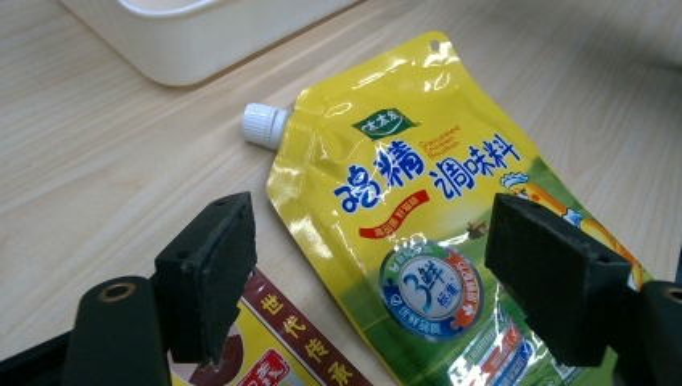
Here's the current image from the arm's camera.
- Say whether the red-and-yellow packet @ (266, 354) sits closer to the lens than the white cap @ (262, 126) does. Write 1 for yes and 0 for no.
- 1
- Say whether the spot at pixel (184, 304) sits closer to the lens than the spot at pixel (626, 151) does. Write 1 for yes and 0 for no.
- 1
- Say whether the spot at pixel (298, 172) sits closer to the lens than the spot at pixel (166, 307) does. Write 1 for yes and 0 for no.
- 0
